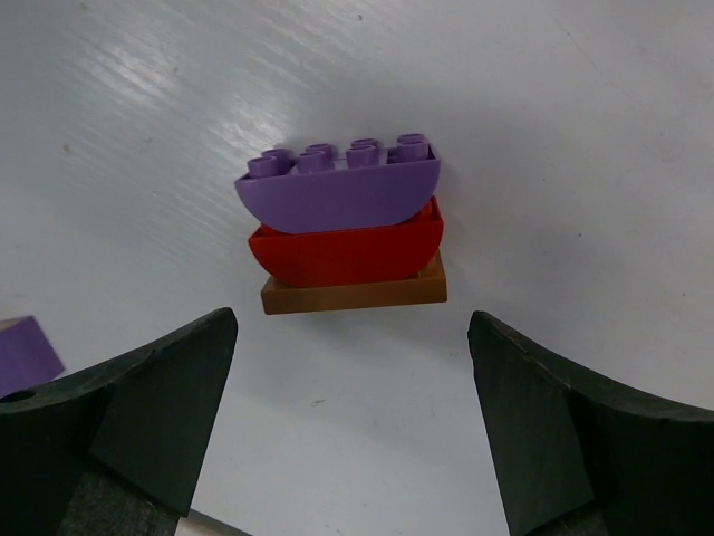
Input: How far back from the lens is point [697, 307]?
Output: approx. 17.6 cm
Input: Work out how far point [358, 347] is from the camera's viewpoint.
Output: approx. 19.4 cm
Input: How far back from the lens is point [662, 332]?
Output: approx. 18.1 cm
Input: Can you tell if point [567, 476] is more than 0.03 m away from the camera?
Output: yes
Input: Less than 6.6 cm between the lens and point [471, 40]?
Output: no
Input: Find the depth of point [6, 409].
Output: approx. 6.7 cm
